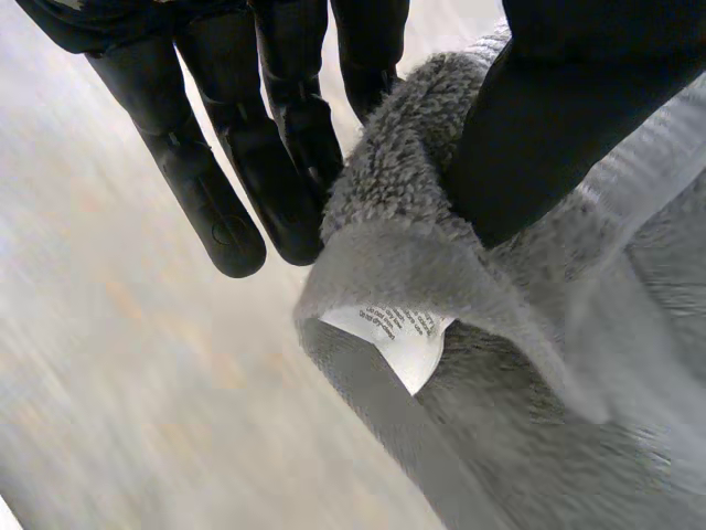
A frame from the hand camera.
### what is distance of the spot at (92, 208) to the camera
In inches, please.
22.4 in.

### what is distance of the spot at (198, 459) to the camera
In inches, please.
19.9 in.

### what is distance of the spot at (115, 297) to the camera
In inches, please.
21.4 in.

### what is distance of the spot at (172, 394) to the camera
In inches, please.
20.5 in.

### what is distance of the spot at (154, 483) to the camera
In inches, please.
19.6 in.

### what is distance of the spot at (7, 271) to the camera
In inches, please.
21.3 in.

